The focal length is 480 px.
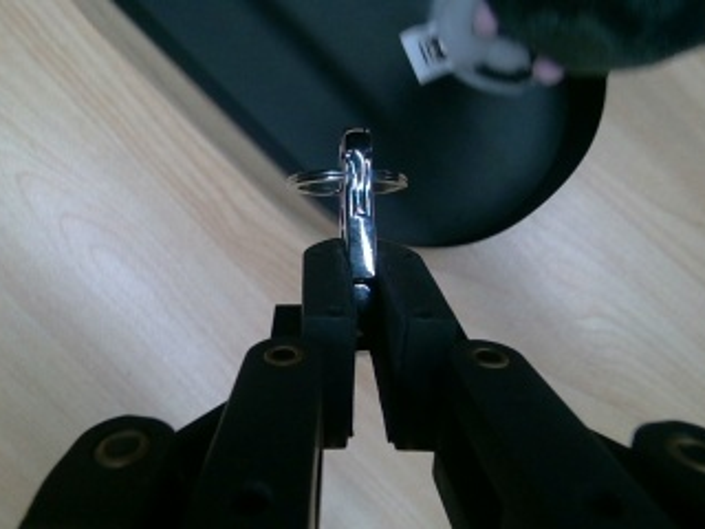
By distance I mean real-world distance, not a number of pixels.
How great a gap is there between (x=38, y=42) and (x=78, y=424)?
191mm

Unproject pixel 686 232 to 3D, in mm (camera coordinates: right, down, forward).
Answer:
(169, -16, 255)

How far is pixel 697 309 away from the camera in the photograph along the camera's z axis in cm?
25.6

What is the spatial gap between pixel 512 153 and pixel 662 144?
7.8 cm

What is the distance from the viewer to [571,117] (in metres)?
0.247

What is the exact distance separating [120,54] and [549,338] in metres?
0.257

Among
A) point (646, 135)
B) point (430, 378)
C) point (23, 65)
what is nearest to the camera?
point (430, 378)

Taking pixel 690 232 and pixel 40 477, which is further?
pixel 690 232

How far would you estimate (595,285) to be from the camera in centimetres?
25.1

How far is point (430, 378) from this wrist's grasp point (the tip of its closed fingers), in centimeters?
3.8

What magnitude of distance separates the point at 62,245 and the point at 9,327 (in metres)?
0.049

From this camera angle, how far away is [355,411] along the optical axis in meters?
0.242

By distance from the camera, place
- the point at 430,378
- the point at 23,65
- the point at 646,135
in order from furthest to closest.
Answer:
the point at 646,135 → the point at 23,65 → the point at 430,378

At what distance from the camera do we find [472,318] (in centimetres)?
24.5

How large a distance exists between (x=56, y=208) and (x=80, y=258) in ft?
0.091

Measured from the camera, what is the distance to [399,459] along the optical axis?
0.797ft

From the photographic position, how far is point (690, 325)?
25.6 centimetres

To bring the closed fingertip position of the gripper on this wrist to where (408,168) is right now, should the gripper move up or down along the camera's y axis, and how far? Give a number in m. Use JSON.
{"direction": "up", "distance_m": 0.054}

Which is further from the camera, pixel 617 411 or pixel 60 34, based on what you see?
pixel 617 411

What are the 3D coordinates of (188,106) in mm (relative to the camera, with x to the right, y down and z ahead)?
(-81, -78, 231)

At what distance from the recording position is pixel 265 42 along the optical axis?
233 mm

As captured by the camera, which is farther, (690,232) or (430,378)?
(690,232)

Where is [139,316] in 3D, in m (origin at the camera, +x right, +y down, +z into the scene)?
(-0.106, 0.026, 0.231)

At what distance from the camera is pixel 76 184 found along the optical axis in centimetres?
22.7

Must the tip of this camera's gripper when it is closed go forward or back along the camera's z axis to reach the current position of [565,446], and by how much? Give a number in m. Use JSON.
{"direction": "back", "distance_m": 0.056}

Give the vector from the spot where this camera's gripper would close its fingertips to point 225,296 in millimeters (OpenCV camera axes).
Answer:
(-64, 9, 121)
